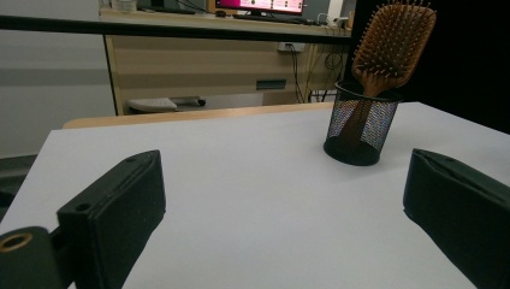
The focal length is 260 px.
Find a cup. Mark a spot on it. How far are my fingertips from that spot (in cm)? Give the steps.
Where the fingertips would meet: pixel (277, 161), depth ≈ 11.4 cm
Cup: pixel (362, 113), depth ≈ 33.4 cm
Ahead = object depth − fingertip depth = 33.4 − 11.4 = 22.0 cm
Right of the fingertips ≈ 12.8 cm
Down from the fingertips ≈ -4.7 cm
Total distance = √(ahead² + right² + down²) = √(22.0² + 12.8² + (-4.7)²) = 25.9 cm
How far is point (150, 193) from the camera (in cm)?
8.3
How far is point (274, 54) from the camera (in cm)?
158.0
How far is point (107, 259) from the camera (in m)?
0.061
